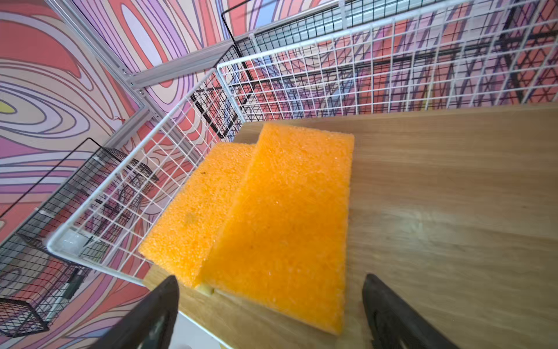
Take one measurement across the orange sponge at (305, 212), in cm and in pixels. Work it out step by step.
Real span ≈ 11.1 cm
Opposite edges: (269, 307), (337, 133)
Span in pixels = √((337 - 269)² + (307 - 133)²) = 187 px
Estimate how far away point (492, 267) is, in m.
0.090
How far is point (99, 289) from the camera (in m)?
0.574
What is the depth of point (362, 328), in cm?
9.4
